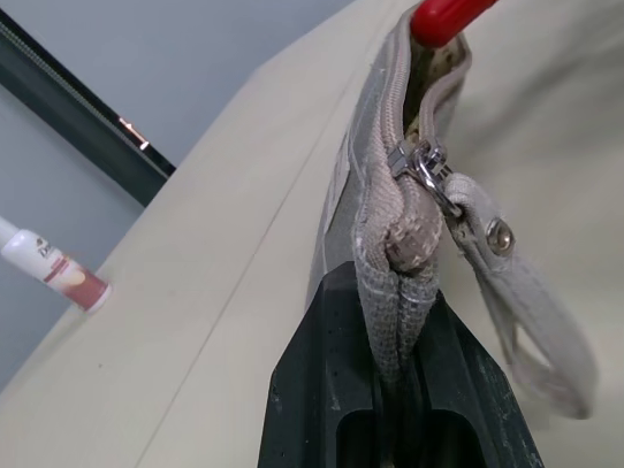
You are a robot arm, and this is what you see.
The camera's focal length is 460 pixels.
Q: Tell me how far into the scene the surface at [497, 297] sits, measured from the camera. Don't use digits.
A: Eighty-four millimetres.
Q: Tell me how far into the scene the surface at [397, 208] sits, measured from the camera. Don't use digits.
A: Sixty-nine millimetres.
Q: Tell me how far into the scene the surface at [426, 231] sits, measured from the camera. Don't use digits.
A: Sixty-five millimetres.
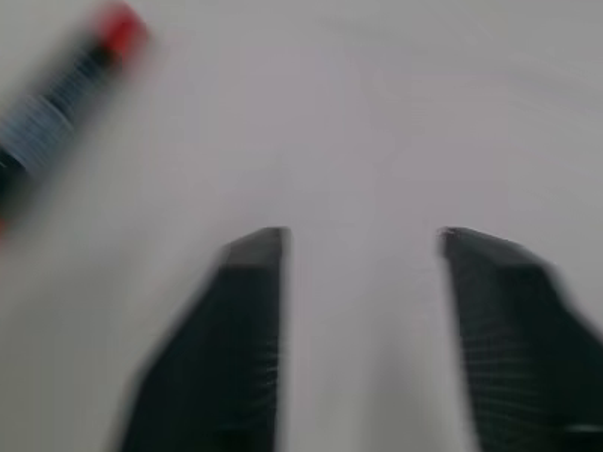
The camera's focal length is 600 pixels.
Q: Tell me how far into the scene the surface at [109, 94] sits, measured from the camera. Don't use digits.
A: Two hundred sixteen millimetres.
Q: Tell me how far into the scene the surface at [480, 342] sits, measured from the camera. Don't use digits.
A: Eighty millimetres.
Q: Tell me how far into the scene the surface at [97, 146] sits, measured from the camera. Don't use digits.
A: One hundred ninety-six millimetres.
